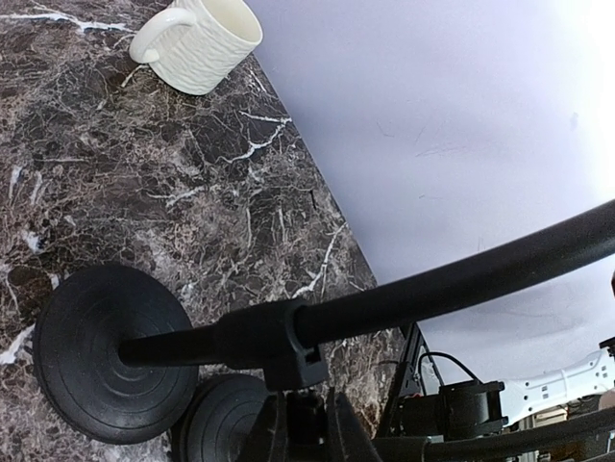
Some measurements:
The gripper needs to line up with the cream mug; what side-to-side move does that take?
9.6 cm to the left.
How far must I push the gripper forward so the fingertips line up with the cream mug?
Around 23.3 cm.
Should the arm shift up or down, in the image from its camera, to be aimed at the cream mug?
Up.
